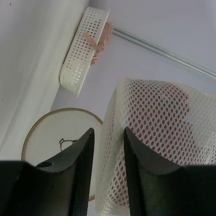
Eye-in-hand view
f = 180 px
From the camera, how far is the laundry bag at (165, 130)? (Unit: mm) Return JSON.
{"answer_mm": 159}
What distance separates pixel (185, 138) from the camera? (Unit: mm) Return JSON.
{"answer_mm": 162}
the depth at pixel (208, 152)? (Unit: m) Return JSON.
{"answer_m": 0.168}
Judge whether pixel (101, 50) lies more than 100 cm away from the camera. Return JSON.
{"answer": false}
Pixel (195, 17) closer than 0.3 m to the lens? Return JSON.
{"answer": false}
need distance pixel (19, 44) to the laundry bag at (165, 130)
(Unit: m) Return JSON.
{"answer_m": 0.210}
